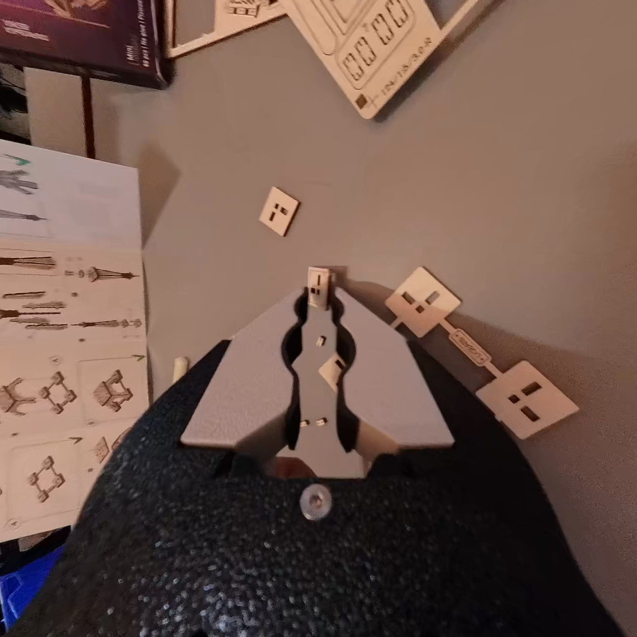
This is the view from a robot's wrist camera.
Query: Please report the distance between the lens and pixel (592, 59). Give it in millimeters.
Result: 94 mm
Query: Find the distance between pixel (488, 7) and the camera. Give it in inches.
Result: 4.2 in
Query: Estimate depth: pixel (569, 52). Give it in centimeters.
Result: 9.7 cm
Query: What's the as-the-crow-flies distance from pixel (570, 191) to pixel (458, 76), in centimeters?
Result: 6.7 cm
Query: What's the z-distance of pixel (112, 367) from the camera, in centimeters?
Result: 25.3 cm
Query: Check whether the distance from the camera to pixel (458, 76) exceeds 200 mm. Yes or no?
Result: no
